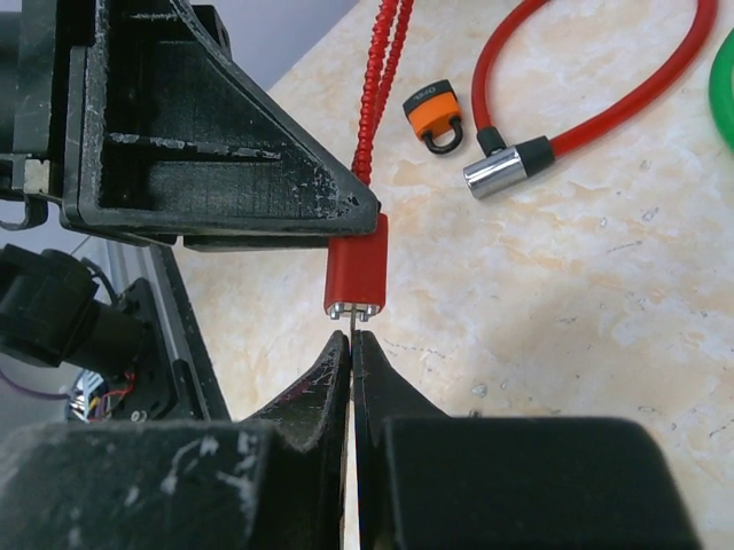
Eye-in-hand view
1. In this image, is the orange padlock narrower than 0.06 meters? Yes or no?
yes
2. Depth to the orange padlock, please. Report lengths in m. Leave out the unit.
0.381
